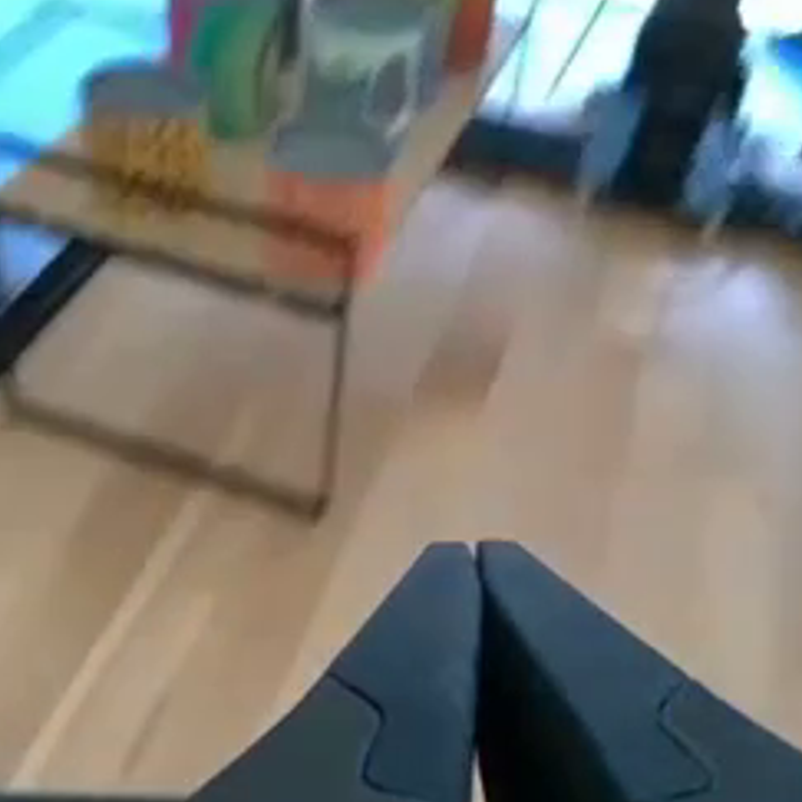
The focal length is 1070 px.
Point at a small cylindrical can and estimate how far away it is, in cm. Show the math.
Pixel: (140, 130)
Edge pixels: (80, 136), (206, 136)
Size in pixels = 206 - 80 = 126 px
Physical size ≈ 6.0 cm
Distance from the camera = focal length × physical size / size in pixels = 1070 × 6.0 / 126 = 51.0 cm
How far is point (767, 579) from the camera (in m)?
0.60
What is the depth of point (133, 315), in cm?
72.2
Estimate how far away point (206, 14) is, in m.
0.56
